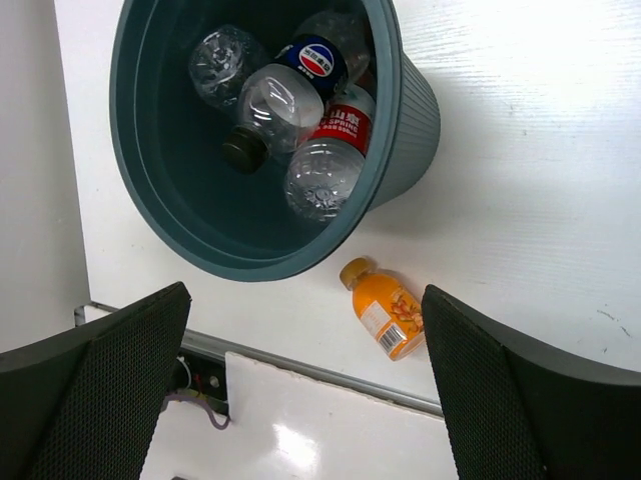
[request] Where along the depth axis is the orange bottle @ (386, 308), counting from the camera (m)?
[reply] 0.422m
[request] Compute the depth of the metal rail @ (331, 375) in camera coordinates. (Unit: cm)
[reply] 55.0cm
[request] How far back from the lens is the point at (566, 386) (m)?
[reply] 0.060m
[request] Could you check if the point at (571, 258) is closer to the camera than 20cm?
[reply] no
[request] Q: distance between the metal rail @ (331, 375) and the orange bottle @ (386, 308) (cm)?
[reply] 18.1cm
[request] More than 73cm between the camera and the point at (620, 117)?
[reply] no
